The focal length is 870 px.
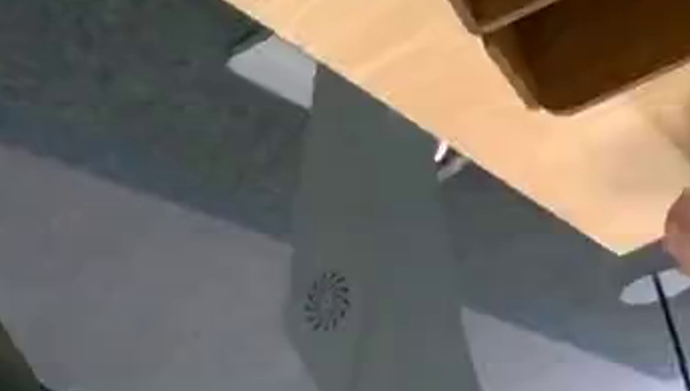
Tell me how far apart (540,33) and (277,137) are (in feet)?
5.02

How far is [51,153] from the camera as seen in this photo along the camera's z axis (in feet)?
5.76

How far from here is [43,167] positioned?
1.78 metres

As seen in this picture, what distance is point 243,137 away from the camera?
1.79m

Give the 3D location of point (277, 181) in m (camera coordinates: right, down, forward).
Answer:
(-0.134, -0.026, 1.948)

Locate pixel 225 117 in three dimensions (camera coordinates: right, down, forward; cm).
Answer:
(-21.0, -14.0, 172.3)

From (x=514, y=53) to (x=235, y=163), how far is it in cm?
160.5

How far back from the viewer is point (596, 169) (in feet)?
1.92

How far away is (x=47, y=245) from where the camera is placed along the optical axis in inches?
79.06

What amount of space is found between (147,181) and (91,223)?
0.618 ft

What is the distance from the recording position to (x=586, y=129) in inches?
21.30

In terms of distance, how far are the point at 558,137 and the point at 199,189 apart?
1.45m

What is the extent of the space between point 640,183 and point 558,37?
1.176ft

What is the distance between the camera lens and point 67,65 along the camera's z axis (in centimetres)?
155.6

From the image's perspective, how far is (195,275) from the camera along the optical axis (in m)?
2.24

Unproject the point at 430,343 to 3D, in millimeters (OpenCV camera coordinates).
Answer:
(127, 221, 1285)

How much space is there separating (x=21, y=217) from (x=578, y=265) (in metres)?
1.54

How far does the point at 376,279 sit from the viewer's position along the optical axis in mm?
1308
